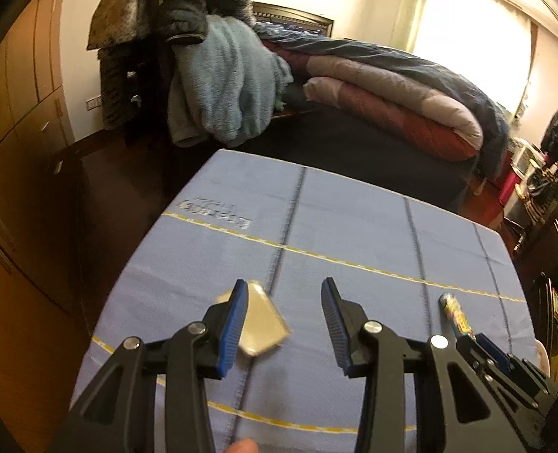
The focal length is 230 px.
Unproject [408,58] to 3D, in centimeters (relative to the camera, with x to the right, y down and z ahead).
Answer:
(34.6, -45.9, 41.4)

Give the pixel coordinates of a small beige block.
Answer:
(263,322)

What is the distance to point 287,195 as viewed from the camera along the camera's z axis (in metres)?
0.283

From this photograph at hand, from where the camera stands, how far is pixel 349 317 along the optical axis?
83 mm

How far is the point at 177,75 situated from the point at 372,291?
1.797 feet

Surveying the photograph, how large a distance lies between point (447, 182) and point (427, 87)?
249mm

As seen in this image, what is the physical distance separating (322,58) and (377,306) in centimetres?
73.1

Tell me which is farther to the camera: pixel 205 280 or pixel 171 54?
pixel 171 54

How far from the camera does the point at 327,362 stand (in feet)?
0.501

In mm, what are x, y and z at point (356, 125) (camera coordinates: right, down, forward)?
(219, -290, 579)

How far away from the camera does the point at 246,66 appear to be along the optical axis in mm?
454

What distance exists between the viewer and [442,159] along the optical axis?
17.37 inches

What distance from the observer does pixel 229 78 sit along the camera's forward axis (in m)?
0.425

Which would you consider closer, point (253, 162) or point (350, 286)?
point (350, 286)

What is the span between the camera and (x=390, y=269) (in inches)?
8.71

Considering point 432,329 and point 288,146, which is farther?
point 288,146

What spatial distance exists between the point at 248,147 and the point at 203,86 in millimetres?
282

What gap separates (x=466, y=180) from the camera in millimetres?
420
